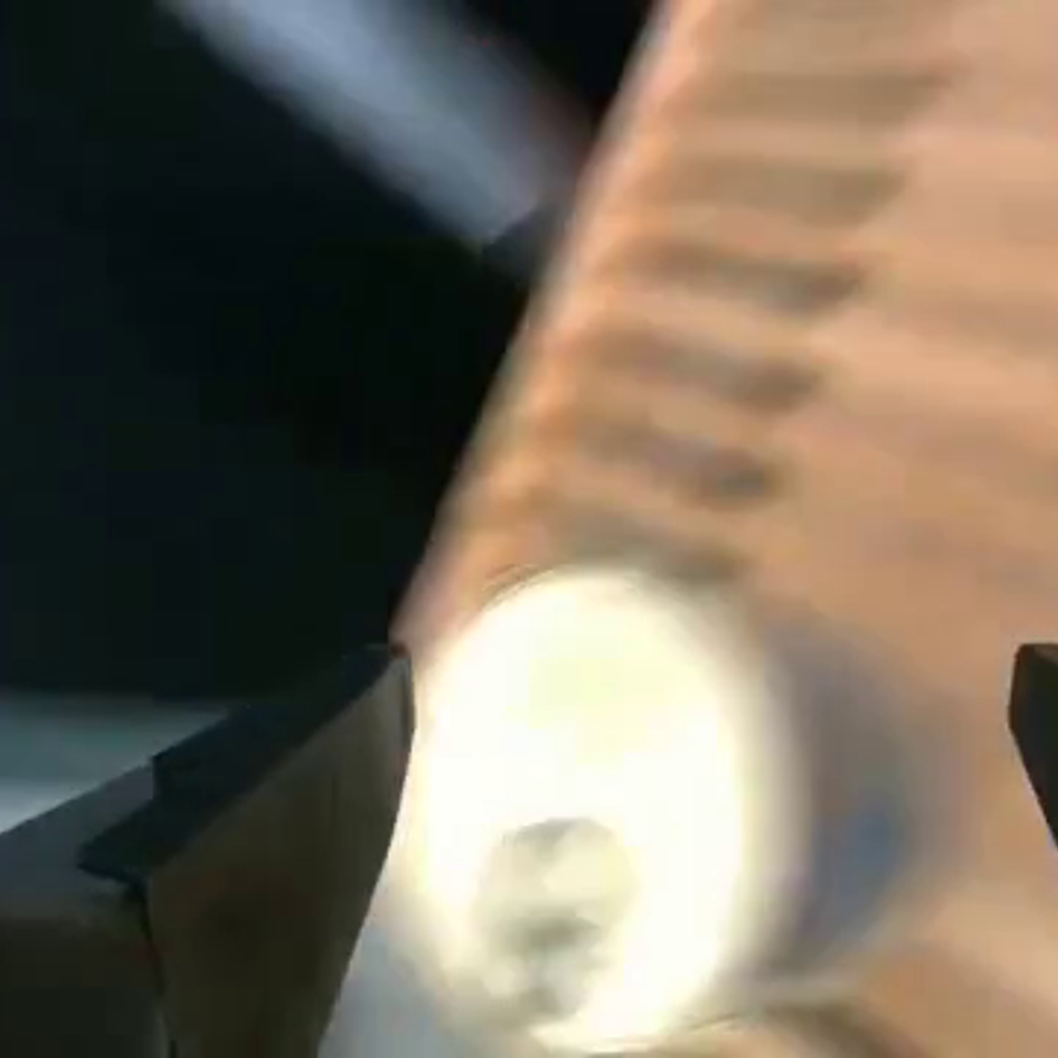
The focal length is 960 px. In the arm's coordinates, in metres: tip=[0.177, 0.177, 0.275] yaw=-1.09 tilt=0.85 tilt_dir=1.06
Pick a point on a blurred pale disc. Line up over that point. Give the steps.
Blurred pale disc: pixel (598, 780)
Where the gripper would land: (968, 775)
Offset right in the picture ~ -0.033 m
Offset up in the picture ~ -0.005 m
Picture right, in the arm's axes = (cos(yaw), sin(yaw)) = (cos(-1.09), sin(-1.09)) = (0.462, -0.887)
Picture up, in the arm's axes = (-sin(yaw), cos(yaw)) = (0.887, 0.462)
Move = offset right * picture right + offset up * picture up = -0.033 * (0.462, -0.887) + (-0.005) * (0.887, 0.462) = (-0.020, 0.027) m
Goal = tip + move = (0.177, 0.177) + (-0.020, 0.027) = (0.157, 0.204) m
Distance to move = sqrt((-0.020)**2 + 0.027**2) = 0.034 m
Lined up before moving (within 0.02 m)? 0.034 >= 0.02, so no
